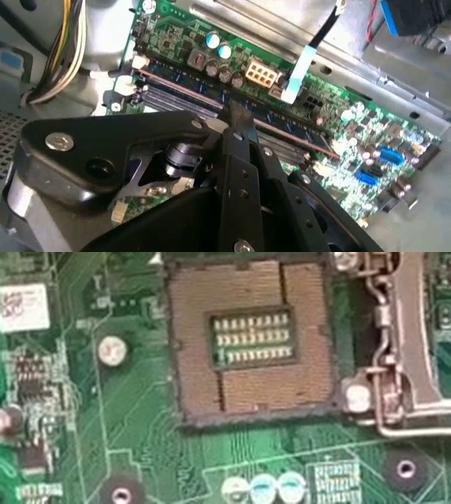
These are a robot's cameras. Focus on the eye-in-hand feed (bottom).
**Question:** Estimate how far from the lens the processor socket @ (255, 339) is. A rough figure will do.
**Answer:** about 0.19 m

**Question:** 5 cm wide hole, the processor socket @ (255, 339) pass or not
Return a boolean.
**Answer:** true

